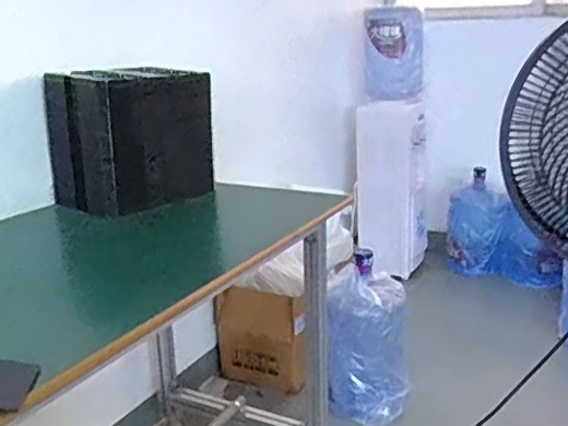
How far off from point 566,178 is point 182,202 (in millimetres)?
838

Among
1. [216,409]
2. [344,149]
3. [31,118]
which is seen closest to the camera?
[31,118]

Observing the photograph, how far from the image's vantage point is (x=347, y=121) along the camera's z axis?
247.5 cm

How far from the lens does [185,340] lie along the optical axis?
2064 millimetres

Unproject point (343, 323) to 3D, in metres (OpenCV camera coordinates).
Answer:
(0.167, 0.310, 1.707)

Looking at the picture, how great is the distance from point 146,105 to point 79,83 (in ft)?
0.435

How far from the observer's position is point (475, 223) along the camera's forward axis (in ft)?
8.253

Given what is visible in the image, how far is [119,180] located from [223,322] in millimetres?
835

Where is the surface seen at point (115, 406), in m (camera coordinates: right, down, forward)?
(-0.468, 0.538, 1.723)

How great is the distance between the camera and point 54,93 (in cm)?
128.2

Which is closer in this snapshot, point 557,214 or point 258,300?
point 557,214

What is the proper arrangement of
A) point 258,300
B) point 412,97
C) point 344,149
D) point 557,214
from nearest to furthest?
point 557,214
point 258,300
point 412,97
point 344,149

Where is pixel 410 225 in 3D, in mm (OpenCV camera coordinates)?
(569, 57, 2740)

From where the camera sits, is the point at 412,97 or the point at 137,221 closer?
the point at 137,221

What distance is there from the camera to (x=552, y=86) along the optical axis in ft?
2.382

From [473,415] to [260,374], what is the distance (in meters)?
0.701

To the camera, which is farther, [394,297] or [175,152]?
[394,297]

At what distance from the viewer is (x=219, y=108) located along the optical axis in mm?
2776

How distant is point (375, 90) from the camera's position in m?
2.335

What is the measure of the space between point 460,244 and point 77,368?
218.1 cm

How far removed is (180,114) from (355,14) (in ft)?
3.487

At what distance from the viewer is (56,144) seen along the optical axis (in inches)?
52.45

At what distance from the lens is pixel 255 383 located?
6.745ft
